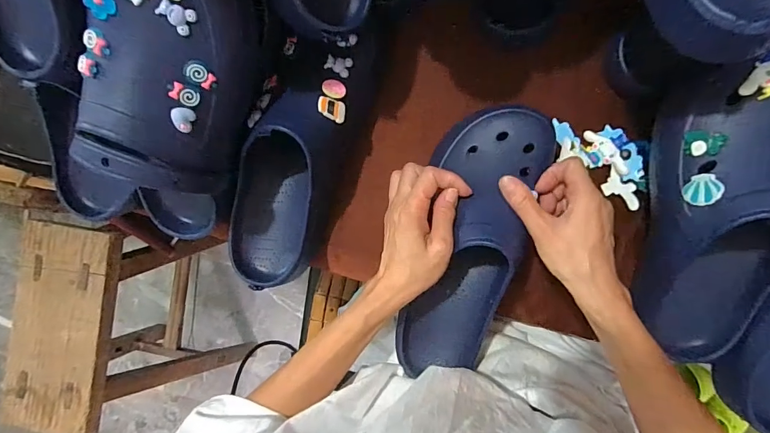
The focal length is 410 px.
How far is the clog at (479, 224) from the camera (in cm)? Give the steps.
Opposite edges: (509, 105), (417, 377)
True size ~ 28.0 cm
Apparent size = sqrt((509 - 417)**2 + (377 - 105)**2) = 287 px
Distance from the camera = focal length * true size / apparent size = 410 * 28.0 / 287 = 40.0 cm
